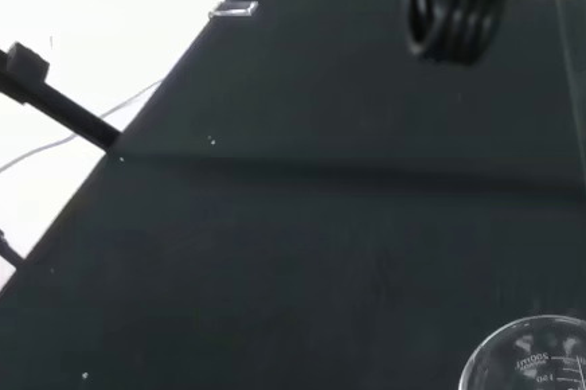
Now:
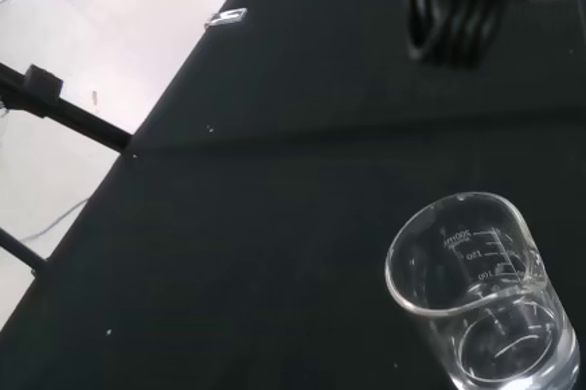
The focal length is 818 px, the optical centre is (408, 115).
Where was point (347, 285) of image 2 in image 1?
[369, 365]
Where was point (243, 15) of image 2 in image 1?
[253, 9]
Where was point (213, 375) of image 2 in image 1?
out of view
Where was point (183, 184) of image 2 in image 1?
[177, 205]
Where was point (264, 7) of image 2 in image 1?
[276, 3]
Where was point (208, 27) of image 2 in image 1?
[213, 17]
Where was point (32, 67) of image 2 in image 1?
[17, 45]
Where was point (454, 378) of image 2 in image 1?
out of view
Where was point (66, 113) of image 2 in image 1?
[49, 101]
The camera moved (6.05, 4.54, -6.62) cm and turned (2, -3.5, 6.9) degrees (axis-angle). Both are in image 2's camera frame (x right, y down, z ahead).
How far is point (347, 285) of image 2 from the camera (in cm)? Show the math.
In image 1: (369, 365)
Lens distortion: small
Corrected for the turn = (369, 365) rotated by (-2, 3.5, -6.9) degrees = (451, 396)
Disparity in y = 396 - 285 = 111 px
Pixels from centre = 396 - 115 = 281 px
Depth = (focal length * move down - pixels from centre * move ahead) / disparity = (818 * 4.54 - 281 * (-6.62)) / 111 = (3713.72 - (-1860.22)) / 111 = 5573.94 / 111 = 50.2 cm
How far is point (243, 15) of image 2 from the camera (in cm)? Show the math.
In image 1: (253, 9)
Lens distortion: small
Corrected for the turn = (253, 9) rotated by (-2, 3.5, -6.9) degrees = (295, 55)
Disparity in x = 295 - 243 = 52 px
Pixels from centre = 295 - 408 = -113 px
Depth = (focal length * move right - pixels from centre * move ahead) / disparity = (818 * 6.05 - (-113) * (-6.62)) / 52 = (4948.9 - 748.06) / 52 = 4200.84 / 52 = 80.8 cm
